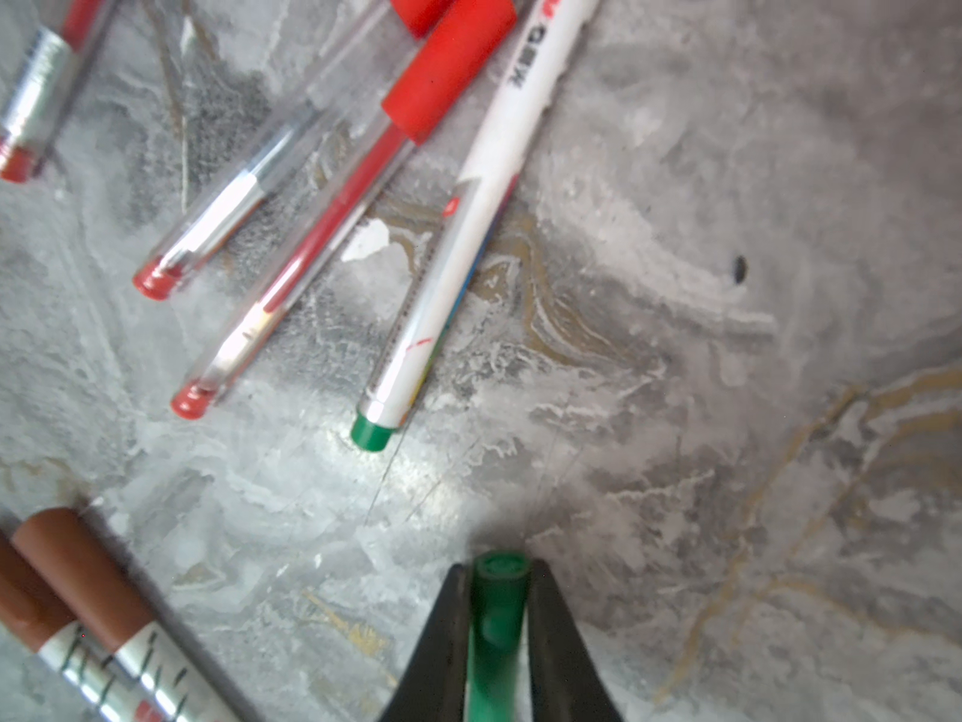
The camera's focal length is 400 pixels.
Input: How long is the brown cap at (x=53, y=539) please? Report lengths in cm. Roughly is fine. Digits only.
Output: 4
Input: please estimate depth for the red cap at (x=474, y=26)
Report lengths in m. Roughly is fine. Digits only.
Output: 0.08
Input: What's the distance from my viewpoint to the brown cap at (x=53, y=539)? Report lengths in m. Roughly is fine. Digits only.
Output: 0.11
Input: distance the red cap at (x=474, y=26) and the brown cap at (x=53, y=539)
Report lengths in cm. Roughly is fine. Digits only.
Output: 16
